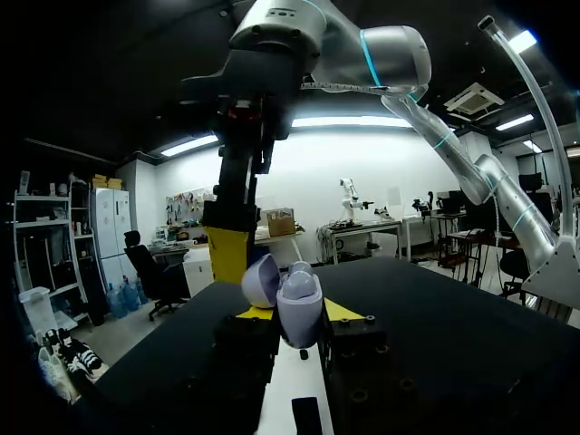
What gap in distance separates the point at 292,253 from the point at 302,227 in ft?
1.489

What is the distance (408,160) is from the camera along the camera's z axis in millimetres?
3083

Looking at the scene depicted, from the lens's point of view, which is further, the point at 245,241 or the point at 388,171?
the point at 388,171

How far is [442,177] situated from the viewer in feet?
10.115

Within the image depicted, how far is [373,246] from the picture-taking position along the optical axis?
9.702ft

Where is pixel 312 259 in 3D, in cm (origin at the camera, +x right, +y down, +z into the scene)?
(14.5, 51.5, 311.6)

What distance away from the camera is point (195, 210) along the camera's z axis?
302.8 cm

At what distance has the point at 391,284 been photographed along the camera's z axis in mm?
432

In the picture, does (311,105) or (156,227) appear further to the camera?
(156,227)

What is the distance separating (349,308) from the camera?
1.155 feet

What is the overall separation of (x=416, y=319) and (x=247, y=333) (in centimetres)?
30.9

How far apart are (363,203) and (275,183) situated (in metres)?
1.462

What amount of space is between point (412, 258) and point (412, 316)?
321.6cm

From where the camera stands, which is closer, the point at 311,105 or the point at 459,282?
the point at 459,282

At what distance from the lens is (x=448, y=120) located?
259.9 centimetres

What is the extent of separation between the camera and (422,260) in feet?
8.960

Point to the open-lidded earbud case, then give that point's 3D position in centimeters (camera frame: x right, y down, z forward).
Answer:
[299, 302], at (-0.2, 3.4, 8.4)

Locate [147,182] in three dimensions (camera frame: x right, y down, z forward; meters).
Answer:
(-3.083, -0.903, 2.767)
